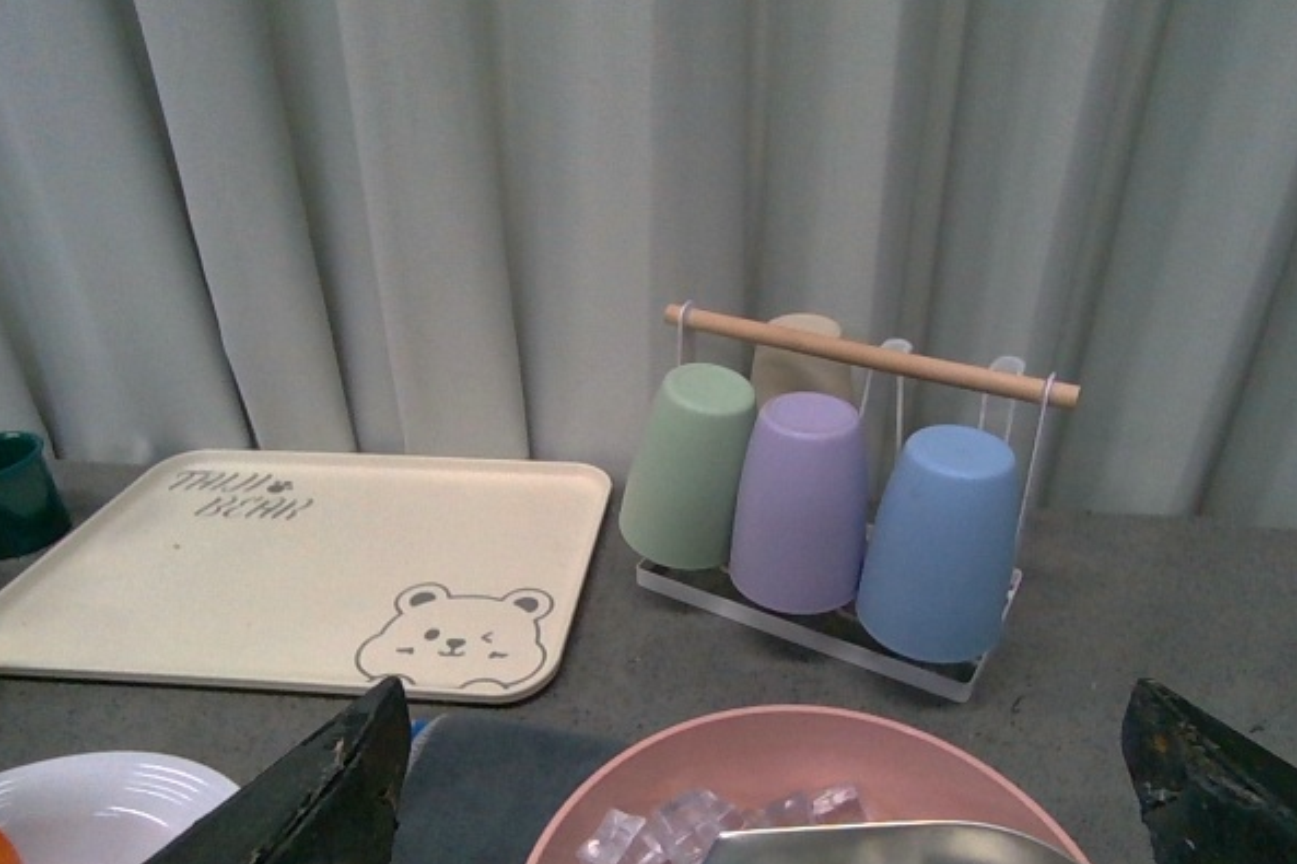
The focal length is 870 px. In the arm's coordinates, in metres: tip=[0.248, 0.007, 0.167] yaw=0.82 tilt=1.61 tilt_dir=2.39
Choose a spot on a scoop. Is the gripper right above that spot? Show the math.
Scoop: at (1005, 862)
Spot straight below the gripper: below the picture
Gap right in the picture ≈ 0.097 m
Gap up in the picture ≈ 0.122 m
Picture right, in the arm's axes = (cos(yaw), sin(yaw)) = (cos(0.82), sin(0.82)) = (0.682, 0.731)
Picture up, in the arm's axes = (-sin(yaw), cos(yaw)) = (-0.731, 0.682)
Move = gap right × picture right + gap up × picture up = 0.097 × (0.682, 0.731) + 0.122 × (-0.731, 0.682) = (-0.023, 0.154) m
New position = tip + move = (0.248, 0.007) + (-0.023, 0.154) = (0.225, 0.161) m
Distance to move = √((-0.023)² + 0.154²) = 0.156 m
Lined up (within 0.02 m)? 0.156 ≥ 0.02, so no
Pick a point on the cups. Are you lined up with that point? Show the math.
Cups: at (805, 506)
Spot straight below the gripper: below the picture
Gap right in the picture ≈ 0.056 m
Gap up in the picture ≈ 0.326 m
Picture right, in the arm's axes = (cos(yaw), sin(yaw)) = (cos(0.82), sin(0.82)) = (0.682, 0.731)
Picture up, in the arm's axes = (-sin(yaw), cos(yaw)) = (-0.731, 0.682)
Move = gap right × picture right + gap up × picture up = 0.056 × (0.682, 0.731) + 0.326 × (-0.731, 0.682) = (-0.200, 0.263) m
New position = tip + move = (0.248, 0.007) + (-0.200, 0.263) = (0.048, 0.270) m
Distance to move = √((-0.200)² + 0.263²) = 0.330 m
Lined up (within 0.02 m)? 0.330 ≥ 0.02, so no
